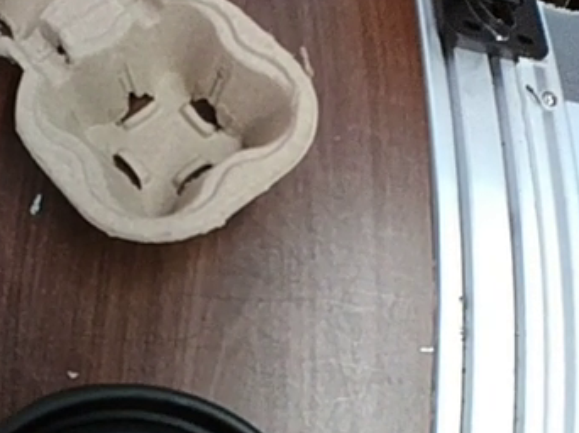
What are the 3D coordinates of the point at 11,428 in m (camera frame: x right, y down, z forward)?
(-0.058, 0.044, 0.103)

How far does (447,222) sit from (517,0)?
151 millimetres

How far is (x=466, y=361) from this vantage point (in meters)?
0.25

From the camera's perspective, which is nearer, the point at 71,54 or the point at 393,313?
the point at 71,54

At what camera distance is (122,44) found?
0.23 metres

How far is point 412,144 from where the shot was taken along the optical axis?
0.909 ft

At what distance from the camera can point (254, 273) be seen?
241 mm

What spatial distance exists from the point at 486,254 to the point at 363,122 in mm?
87

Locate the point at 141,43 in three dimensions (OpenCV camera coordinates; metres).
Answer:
(-0.062, -0.076, 0.234)

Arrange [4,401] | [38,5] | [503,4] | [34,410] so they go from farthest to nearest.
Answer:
1. [503,4]
2. [38,5]
3. [4,401]
4. [34,410]

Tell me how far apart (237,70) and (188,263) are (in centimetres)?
8.4

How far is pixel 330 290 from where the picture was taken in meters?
0.24

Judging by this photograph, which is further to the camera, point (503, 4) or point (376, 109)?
point (503, 4)

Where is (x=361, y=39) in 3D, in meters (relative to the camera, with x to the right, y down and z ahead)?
(0.039, -0.094, 0.294)

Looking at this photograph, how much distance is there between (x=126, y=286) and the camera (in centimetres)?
22.9

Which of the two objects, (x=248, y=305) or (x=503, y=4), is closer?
(x=248, y=305)

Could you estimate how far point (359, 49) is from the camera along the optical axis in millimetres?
291

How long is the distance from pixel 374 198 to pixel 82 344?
14.5 cm

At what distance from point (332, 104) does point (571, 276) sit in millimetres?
150

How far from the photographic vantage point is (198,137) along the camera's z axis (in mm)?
255

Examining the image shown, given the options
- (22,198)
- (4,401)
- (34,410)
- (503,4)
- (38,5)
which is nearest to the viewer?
(34,410)

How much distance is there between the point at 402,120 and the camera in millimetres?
281

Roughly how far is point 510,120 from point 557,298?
0.318ft
